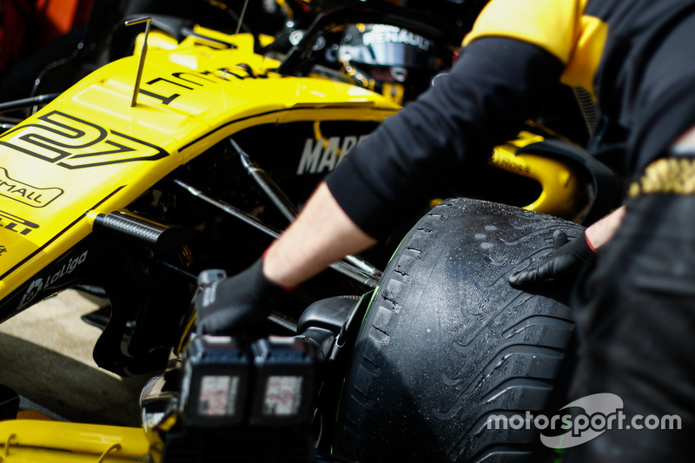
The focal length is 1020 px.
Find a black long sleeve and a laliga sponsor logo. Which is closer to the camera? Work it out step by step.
Black long sleeve: pixel (444, 132), depth ≈ 137.6 cm
Laliga sponsor logo: pixel (51, 279), depth ≈ 191.1 cm
Compare the depths: 137.6 < 191.1
Closer: black long sleeve
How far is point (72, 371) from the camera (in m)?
2.463
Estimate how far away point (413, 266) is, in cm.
183.7
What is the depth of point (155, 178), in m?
2.102
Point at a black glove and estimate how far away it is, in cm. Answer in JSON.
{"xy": [234, 300], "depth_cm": 147.4}
